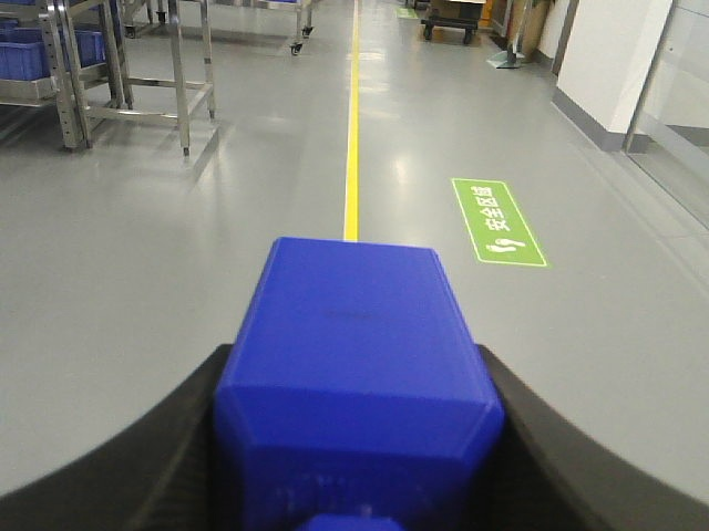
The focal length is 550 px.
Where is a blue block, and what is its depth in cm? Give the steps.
Location: (358, 406)
Opposite edges: (219, 384), (492, 384)
Span in pixels = 492 − 219 = 273 px
Actual span ≈ 4.6 cm
Distance from the camera = focal length × actual span ÷ span in pixels = 550 × 4.6 ÷ 273 = 9.3 cm
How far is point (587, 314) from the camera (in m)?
1.84
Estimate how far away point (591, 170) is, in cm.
293.7
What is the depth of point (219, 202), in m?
2.27
